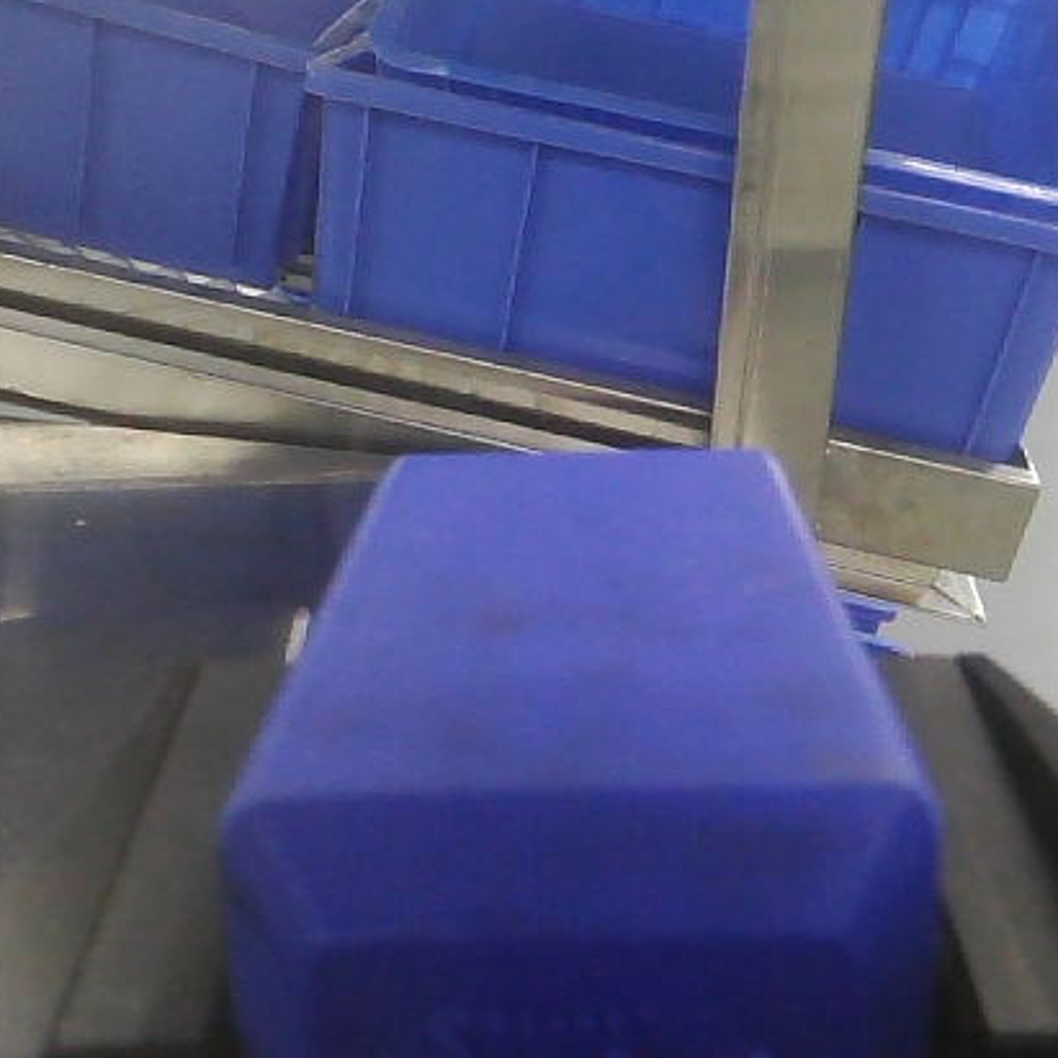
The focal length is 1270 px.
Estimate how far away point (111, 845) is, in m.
0.09
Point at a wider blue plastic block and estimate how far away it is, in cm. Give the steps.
Position in the image: (583, 799)
Endpoints: (253, 754), (915, 754)
Span in pixels = 915 - 253 = 662 px
Actual span ≈ 4.0 cm
Distance = focal length × actual span / span in pixels = 1270 × 4.0 / 662 = 7.7 cm
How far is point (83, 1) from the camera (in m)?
0.77
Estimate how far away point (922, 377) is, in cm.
75.0
